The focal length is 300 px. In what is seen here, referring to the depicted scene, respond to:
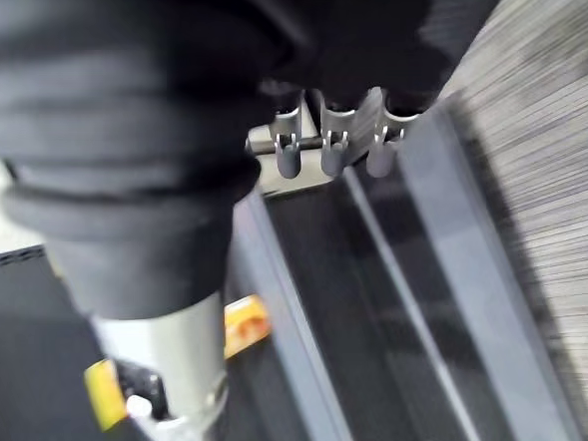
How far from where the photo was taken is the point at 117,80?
1.69 inches

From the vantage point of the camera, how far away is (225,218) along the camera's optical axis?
63 millimetres

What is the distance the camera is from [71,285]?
0.063m

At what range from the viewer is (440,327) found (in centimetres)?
61.3

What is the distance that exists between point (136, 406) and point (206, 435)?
0.021 meters

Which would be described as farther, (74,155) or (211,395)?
(211,395)

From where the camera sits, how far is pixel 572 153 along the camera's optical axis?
20.16 inches

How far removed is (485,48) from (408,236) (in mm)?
369

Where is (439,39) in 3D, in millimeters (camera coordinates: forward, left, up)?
(71, -33, 40)

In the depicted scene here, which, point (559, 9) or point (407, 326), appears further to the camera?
point (407, 326)

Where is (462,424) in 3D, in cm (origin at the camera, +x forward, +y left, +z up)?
(62.5, -35.7, -43.2)

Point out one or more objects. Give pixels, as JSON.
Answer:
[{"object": "orange can", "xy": [246, 326]}, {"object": "grey shelf", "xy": [304, 386]}]

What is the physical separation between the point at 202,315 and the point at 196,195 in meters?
0.031

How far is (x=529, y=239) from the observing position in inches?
22.58

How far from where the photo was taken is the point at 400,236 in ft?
2.103

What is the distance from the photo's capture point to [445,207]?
1.853 ft

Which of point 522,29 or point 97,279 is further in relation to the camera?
point 522,29

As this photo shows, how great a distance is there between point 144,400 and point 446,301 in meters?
0.633
